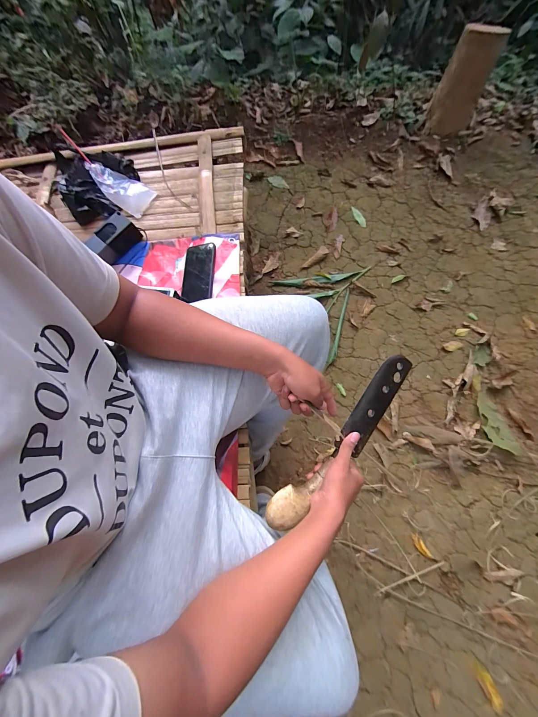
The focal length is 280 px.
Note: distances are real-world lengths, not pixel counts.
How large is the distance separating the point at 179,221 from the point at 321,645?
34.41 inches

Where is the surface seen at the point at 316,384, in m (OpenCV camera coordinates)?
(0.073, 0.040, 0.426)

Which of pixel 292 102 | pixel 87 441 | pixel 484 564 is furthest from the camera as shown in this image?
pixel 292 102

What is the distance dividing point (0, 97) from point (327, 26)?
180.4cm

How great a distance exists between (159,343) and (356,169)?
141.7 cm

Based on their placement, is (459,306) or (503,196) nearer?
(459,306)

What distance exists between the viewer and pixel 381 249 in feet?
3.92

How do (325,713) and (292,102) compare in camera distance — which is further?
(292,102)

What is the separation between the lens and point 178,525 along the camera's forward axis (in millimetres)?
375

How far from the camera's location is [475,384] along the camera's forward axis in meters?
0.99

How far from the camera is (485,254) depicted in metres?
1.16

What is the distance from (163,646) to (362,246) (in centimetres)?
131.7

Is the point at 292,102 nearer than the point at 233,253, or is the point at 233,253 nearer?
the point at 233,253

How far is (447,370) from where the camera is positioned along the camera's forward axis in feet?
3.37

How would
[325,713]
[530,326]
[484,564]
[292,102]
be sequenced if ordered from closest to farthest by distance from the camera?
[325,713] → [484,564] → [530,326] → [292,102]

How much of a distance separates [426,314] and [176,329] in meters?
1.03

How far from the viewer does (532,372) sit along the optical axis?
1017 millimetres

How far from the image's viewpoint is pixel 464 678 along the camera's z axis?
0.75m

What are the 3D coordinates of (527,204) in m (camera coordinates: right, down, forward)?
(1.133, -0.676, 1.213)

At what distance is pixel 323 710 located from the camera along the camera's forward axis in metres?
0.35

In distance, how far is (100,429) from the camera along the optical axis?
301 mm

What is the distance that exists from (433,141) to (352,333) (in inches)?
41.68

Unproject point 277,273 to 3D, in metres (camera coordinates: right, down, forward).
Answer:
(0.038, -0.369, 1.194)
